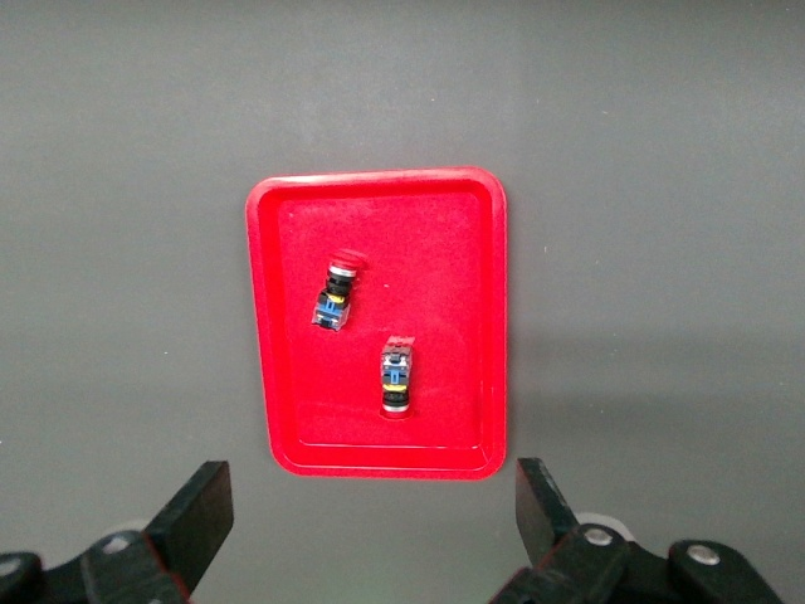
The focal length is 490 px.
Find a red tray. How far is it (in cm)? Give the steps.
Position in the image: (425, 229)
Edge pixels: (376, 173), (376, 476)
Size in the image = 476 - 173 = 303 px
True size ≈ 32.9 cm
Distance from the camera = focal length · true size / size in the image = 490 · 32.9 / 303 = 53.2 cm
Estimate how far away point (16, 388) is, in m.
0.605
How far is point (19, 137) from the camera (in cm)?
53.9
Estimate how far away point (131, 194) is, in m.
0.538
